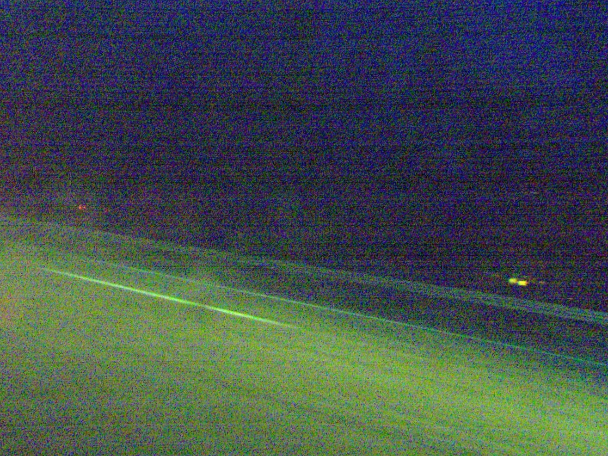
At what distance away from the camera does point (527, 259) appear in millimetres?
30988

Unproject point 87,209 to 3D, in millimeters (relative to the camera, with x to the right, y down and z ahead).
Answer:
(-16901, -1432, 40217)

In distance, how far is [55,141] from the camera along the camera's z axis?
128ft

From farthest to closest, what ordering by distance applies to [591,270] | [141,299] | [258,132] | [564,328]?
[591,270]
[258,132]
[564,328]
[141,299]

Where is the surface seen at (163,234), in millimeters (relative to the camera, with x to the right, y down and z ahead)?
(-8444, 354, 31498)

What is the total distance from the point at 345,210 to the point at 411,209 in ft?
31.7

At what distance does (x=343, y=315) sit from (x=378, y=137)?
21039 mm

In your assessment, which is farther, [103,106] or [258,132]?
[103,106]

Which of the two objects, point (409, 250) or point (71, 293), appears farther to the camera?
point (409, 250)

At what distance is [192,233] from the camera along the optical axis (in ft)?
124

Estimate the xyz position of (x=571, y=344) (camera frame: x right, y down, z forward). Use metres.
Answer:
(6.75, 2.87, 14.68)

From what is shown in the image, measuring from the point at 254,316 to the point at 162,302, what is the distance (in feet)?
6.32

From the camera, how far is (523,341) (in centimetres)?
1508

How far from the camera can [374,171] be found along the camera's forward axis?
32483mm

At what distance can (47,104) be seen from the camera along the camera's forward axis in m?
38.8

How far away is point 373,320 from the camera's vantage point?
12684mm

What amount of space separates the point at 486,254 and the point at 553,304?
17.2 meters

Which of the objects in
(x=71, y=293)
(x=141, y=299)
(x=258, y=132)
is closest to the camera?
(x=71, y=293)

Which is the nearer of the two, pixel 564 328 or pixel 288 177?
pixel 564 328

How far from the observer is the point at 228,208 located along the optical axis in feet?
141

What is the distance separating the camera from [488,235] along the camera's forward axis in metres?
32.0

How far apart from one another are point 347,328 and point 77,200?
3517cm

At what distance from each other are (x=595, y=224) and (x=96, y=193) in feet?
125
